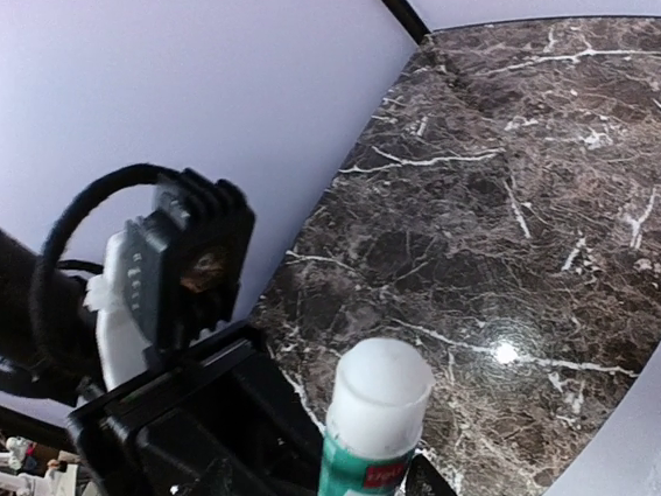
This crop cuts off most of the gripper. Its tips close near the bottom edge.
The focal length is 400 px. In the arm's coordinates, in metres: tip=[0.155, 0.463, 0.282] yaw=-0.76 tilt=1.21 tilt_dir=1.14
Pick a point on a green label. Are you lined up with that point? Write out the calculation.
Green label: at (358, 487)
Where the gripper would land, going straight down: (323, 476)
Error right in the picture ~ 0.009 m
Error up in the picture ~ -0.004 m
Picture right, in the arm's axes = (cos(yaw), sin(yaw)) = (cos(-0.76), sin(-0.76)) = (0.725, -0.689)
Picture up, in the arm's axes = (-sin(yaw), cos(yaw)) = (0.689, 0.725)
Move = error right * picture right + error up * picture up = 0.009 * (0.725, -0.689) + (-0.004) * (0.689, 0.725) = (0.004, -0.009) m
Target = tip + move = (0.155, 0.463) + (0.004, -0.009) = (0.159, 0.454) m
Distance to move = sqrt(0.004**2 + (-0.009)**2) = 0.010 m
Lined up (within 0.02 m)? 0.010 < 0.02, so yes
